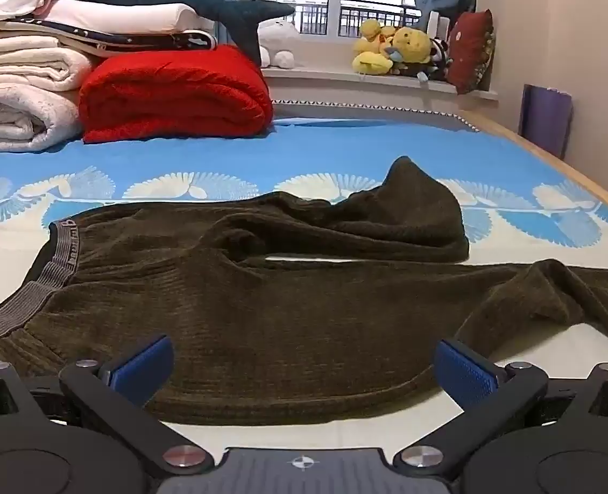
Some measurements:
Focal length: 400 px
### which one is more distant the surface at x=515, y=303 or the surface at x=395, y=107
surface at x=395, y=107

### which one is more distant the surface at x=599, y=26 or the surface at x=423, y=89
surface at x=423, y=89

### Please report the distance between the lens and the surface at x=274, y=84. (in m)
1.54

